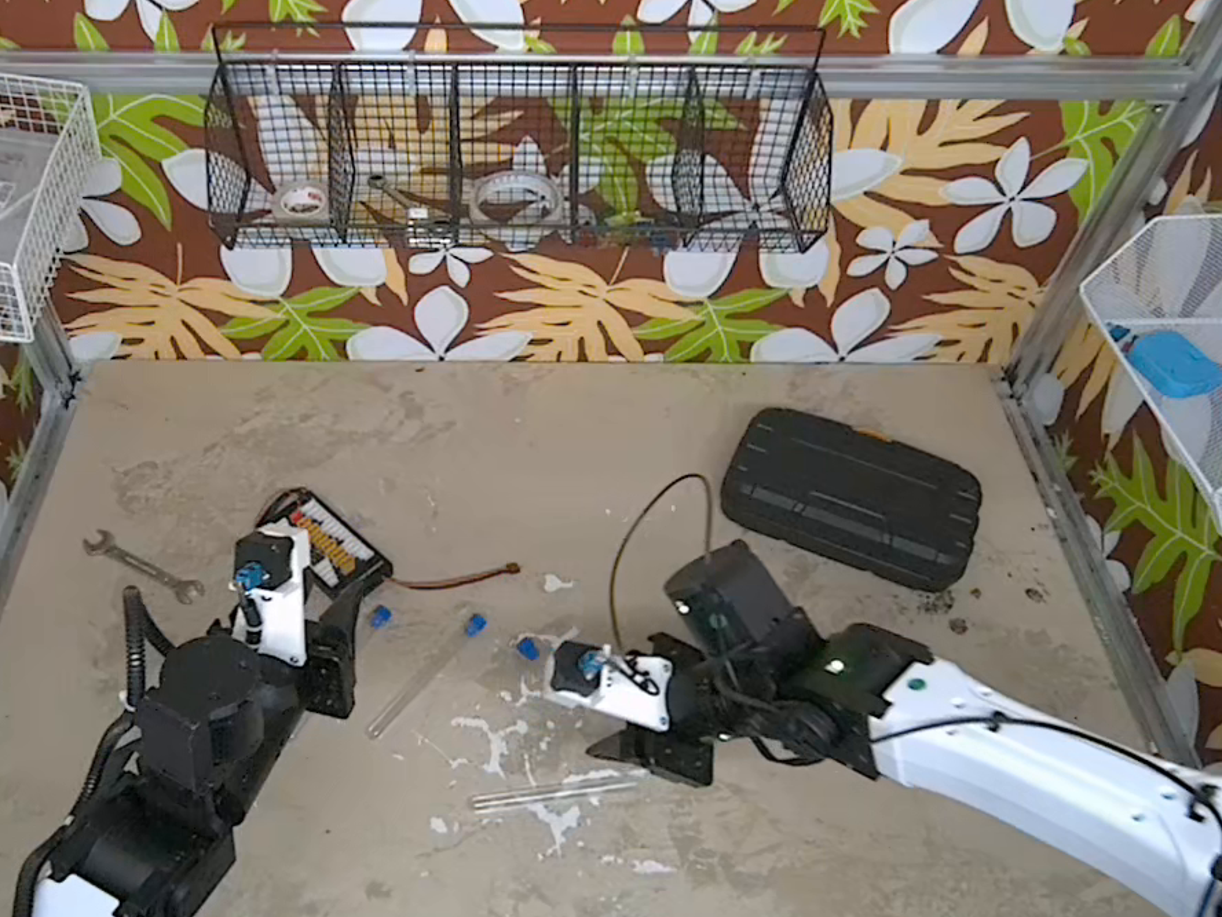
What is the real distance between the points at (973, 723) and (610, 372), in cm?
75.5
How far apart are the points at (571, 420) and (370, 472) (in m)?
0.246
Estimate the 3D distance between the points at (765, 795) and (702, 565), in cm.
33.3
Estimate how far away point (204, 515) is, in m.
1.094
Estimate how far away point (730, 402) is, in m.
1.207
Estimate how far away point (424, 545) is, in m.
1.070
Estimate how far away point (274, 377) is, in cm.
123.6
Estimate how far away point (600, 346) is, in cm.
125.0
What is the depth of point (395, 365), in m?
1.255
